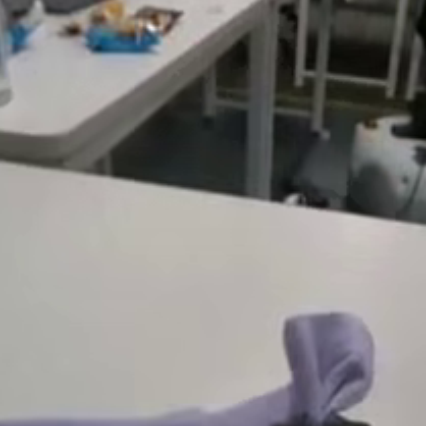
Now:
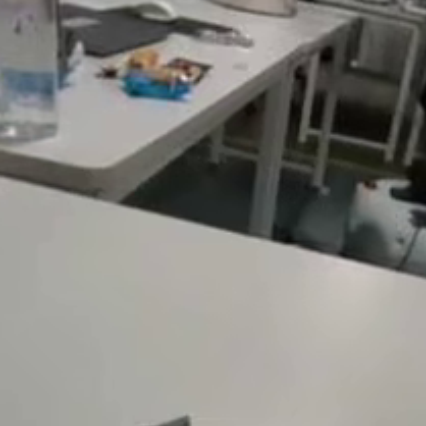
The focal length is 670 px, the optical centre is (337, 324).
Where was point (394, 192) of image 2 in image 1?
[395, 130]
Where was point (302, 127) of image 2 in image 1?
[297, 69]
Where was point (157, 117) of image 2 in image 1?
[123, 73]
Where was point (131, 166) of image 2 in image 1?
[94, 129]
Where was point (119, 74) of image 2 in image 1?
[82, 30]
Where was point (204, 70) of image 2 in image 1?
[175, 17]
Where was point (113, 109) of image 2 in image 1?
[74, 68]
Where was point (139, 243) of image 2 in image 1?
[101, 213]
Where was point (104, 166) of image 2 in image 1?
[63, 131]
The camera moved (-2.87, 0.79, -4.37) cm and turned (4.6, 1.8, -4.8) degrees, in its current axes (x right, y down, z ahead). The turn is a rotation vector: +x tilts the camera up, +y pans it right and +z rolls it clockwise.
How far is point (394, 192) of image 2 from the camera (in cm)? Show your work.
Same point in image 1: (395, 130)
Lens distortion: small
With the camera's turn undone = (395, 130) rotated by (-4.6, -1.8, 4.8) degrees = (386, 192)
Disparity in x = 386 - 394 = -8 px, too small to triangulate
Depth ≈ 242.6 cm
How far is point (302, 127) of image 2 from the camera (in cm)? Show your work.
Same point in image 1: (297, 69)
Lens distortion: small
With the camera's turn undone = (297, 69) rotated by (-4.6, -1.8, 4.8) degrees = (296, 125)
Disparity in x = 296 - 302 = -6 px, too small to triangulate
Depth ≈ 354.2 cm
